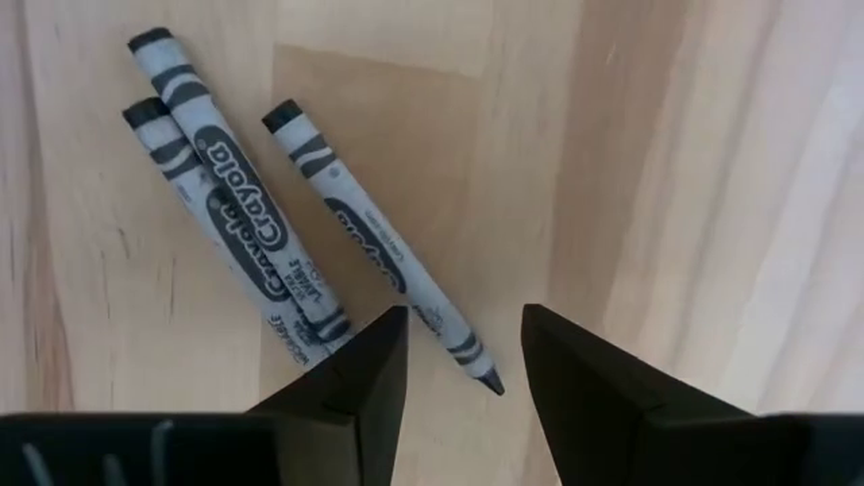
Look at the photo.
The depth of the grey crayon at (301, 141) is 93 mm.
At full length, the grey crayon at (301, 141) measures close to 92 mm.
